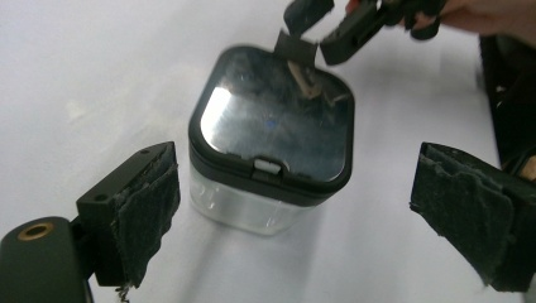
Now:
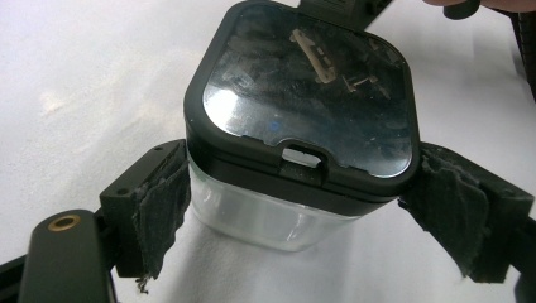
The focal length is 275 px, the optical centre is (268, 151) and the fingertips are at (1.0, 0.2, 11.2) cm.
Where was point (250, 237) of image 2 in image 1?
[236, 224]
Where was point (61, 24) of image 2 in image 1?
[80, 42]
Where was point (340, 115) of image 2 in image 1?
[296, 137]
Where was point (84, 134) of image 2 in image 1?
[102, 138]
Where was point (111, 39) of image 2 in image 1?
[123, 57]
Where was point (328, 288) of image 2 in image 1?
[296, 265]
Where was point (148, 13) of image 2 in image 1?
[154, 32]
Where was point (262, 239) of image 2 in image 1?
[245, 225]
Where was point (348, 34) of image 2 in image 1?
[310, 72]
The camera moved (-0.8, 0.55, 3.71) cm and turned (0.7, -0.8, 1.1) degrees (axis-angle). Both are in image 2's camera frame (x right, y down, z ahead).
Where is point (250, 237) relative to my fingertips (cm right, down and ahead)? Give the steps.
Match in image 1: (236, 224)
Lens distortion: small
Corrected for the turn = (236, 224) rotated by (-0.7, 0.8, -1.1) degrees = (241, 228)
Parallax in x = 241 − 250 = -9 px, too small to triangulate
Depth by eye ≈ 13.9 cm
Right of the camera = (x − centre x) × depth ÷ focal length = (250 − 268) × 13.9 ÷ 275 = -0.9 cm
Down from the camera = (y − centre y) × depth ÷ focal length = (237 − 151) × 13.9 ÷ 275 = 4.3 cm
Offset = (right, down, depth) − fingertips = (-0.9, 4.3, 13.9) − (1.0, 0.2, 11.2) = (-1.9, 4.1, 2.7) cm
Is that point where the fingertips would close? no
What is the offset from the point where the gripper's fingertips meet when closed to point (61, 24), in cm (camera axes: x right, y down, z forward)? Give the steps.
Match in image 1: (80, 42)
Lens distortion: small
Corrected for the turn = (80, 42) rotated by (-0.7, 0.8, -1.1) degrees = (84, 50)
Parallax in y = 50 − 24 = 26 px
Pixels from centre = 50 − 151 = -101 px
Depth = (focal length × move down − pixels from centre × move ahead) ÷ parallax = (275 × 0.55 − (-101) × 3.71) ÷ 26 = (151.25 − (-374.71)) ÷ 26 = 525.96 ÷ 26 = 20.2 cm
Right of the camera ≈ -15.4 cm
Down from the camera ≈ -9.5 cm
Offset = (right, down, depth) − fingertips = (-15.4, -9.5, 20.2) − (1.0, 0.2, 11.2) = (-16.4, -9.7, 9.0) cm
Is that point where the fingertips would close? no
